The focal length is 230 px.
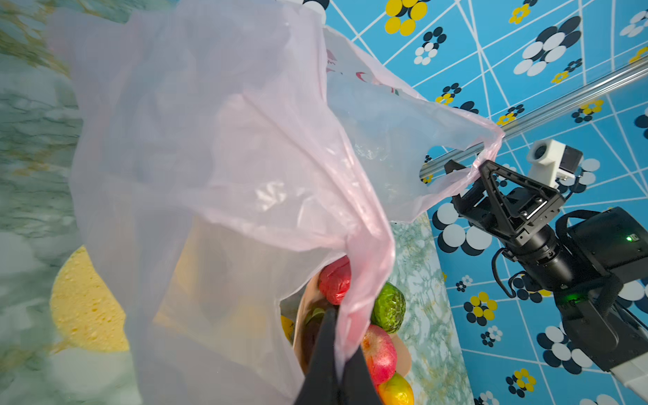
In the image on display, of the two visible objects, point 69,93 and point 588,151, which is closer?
point 69,93

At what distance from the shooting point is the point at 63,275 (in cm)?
20.2

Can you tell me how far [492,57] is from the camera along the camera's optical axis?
0.54 meters

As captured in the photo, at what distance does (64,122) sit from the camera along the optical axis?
0.25 metres

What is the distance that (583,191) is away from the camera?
603 millimetres

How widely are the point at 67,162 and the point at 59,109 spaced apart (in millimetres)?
57

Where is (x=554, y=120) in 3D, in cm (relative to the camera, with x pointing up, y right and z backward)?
(23.6, 71.7, -67.3)

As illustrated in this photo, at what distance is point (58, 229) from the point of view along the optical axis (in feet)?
0.76

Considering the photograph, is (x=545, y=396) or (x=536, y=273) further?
(x=545, y=396)

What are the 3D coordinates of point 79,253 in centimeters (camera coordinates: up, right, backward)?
(-4.0, -20.5, -21.3)

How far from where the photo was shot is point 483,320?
720 mm

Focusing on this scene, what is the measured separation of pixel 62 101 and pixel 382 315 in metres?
0.48

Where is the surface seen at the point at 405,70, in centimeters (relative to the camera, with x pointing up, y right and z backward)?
(31.4, 20.7, -56.4)

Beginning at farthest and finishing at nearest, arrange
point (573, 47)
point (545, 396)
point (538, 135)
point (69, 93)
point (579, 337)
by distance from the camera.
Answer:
point (538, 135) → point (545, 396) → point (573, 47) → point (579, 337) → point (69, 93)

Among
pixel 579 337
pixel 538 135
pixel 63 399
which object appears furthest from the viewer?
pixel 538 135

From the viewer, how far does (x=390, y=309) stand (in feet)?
1.26

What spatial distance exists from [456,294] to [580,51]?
0.72 metres

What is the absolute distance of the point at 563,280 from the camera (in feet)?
0.96

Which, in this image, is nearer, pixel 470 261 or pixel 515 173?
pixel 515 173

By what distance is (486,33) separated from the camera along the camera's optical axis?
1.608 feet

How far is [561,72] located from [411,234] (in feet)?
1.89

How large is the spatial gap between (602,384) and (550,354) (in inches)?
3.58

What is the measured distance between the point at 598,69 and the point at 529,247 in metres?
0.68
